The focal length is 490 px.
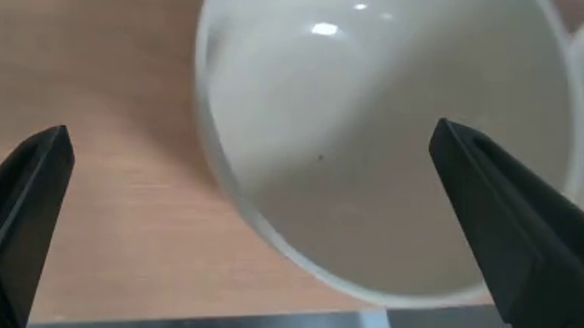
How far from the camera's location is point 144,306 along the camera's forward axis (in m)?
0.203

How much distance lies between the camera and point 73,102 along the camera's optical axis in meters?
0.199

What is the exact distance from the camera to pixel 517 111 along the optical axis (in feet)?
0.746

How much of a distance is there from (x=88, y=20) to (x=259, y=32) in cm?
7.7

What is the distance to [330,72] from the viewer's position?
24.1 centimetres

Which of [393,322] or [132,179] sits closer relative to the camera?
[132,179]

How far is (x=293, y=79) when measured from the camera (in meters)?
0.235

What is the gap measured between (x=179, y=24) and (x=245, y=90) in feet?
0.143

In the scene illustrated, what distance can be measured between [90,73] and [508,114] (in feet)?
0.608

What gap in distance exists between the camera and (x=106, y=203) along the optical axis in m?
0.201

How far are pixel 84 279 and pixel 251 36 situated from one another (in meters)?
0.131

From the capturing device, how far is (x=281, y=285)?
0.754ft

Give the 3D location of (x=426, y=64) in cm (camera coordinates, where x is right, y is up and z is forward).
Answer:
(6.3, 4.7, 24.2)

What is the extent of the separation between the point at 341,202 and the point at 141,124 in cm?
9.8

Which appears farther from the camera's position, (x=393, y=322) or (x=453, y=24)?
(x=393, y=322)

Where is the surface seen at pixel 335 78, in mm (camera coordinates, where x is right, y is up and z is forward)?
(20, 42, 242)

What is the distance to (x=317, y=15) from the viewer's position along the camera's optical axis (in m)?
0.233

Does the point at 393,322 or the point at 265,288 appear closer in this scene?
the point at 265,288

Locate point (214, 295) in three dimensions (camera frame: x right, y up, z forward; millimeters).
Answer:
(-35, -59, 216)

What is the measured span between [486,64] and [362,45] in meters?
0.055

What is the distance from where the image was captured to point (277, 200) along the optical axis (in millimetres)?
219
